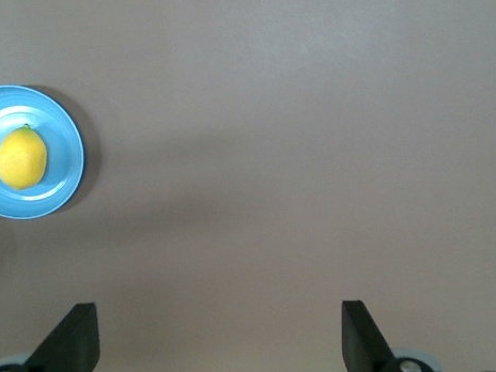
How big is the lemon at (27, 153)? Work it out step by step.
Actual span: about 7.6 cm
Edge pixels: (1, 180), (42, 139)
Span in the image = sqrt((42 - 1)^2 + (180 - 139)^2) = 58 px
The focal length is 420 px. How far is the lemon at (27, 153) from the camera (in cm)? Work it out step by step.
Distance = focal length * actual span / span in the image = 420 * 7.6 / 58 = 55.0 cm
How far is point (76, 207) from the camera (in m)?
0.635
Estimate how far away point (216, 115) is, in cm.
61.1
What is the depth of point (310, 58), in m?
0.596
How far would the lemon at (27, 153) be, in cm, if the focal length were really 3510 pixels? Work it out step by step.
Distance = focal length * actual span / span in the image = 3510 * 7.6 / 58 = 459.9 cm
